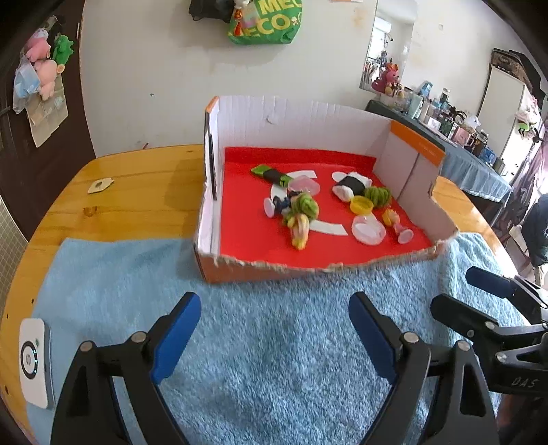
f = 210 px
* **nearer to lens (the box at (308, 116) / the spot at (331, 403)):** The spot at (331, 403)
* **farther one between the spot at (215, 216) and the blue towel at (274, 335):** The spot at (215, 216)
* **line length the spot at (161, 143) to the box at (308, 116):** 119.2 cm
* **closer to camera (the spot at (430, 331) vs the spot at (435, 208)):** The spot at (430, 331)
